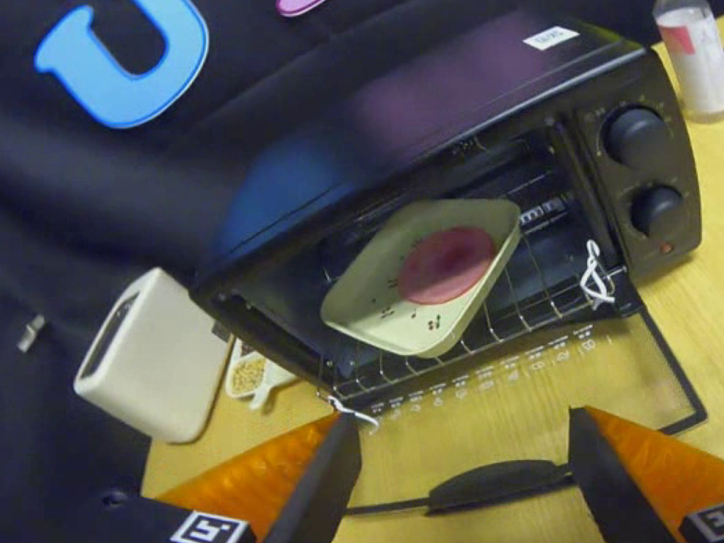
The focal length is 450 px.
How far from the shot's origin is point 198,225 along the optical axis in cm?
82.0

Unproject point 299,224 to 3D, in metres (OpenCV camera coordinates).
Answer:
(-0.037, -0.030, 0.258)

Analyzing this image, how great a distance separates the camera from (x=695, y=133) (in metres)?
0.361

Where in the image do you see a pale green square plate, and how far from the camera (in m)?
[422,277], 0.322 m

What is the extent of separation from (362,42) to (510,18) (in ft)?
1.220

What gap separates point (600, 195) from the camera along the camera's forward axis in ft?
0.745

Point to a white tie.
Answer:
[594, 274]

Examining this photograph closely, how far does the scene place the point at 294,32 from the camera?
62.6cm

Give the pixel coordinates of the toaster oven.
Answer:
[442,180]

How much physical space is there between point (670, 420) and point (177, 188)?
2.677ft

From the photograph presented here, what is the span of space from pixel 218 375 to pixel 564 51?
571 mm

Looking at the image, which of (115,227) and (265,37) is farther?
(115,227)

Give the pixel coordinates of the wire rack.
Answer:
(525,304)

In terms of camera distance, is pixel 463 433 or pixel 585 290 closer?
pixel 585 290

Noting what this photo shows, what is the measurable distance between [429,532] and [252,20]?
78.6 cm

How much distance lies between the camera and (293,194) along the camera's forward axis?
0.967 feet

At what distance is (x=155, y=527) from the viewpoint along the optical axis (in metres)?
0.072

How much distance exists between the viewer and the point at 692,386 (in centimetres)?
23.0

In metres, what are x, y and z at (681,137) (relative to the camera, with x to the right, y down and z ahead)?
(0.175, -0.085, 0.196)

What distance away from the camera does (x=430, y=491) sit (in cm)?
29.8

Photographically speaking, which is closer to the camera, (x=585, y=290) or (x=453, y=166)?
(x=453, y=166)
